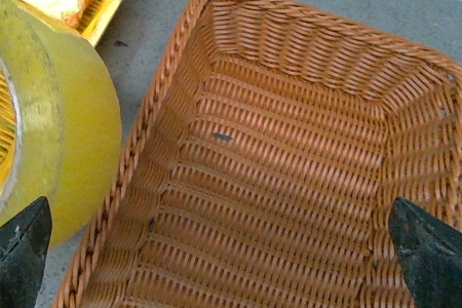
[request] Operator check: the tape near <55, 89> left or right of TCP?
[reply] Left
[request] Is the brown basket near <280, 172> rightward of where the gripper currently is? Answer yes or no.
[reply] Yes
[request] How far ahead of the fingertips is the brown basket near <280, 172>, measured along the gripper's pointing direction? Round it.
[reply] 0.19 m
[request] up/down in my cam frame to face the tape near <55, 89>
[reply] Up
[request] How far is the tape near <55, 89> in front of your fingers, counting only the gripper's forward direction? Round it.
[reply] 0.03 m
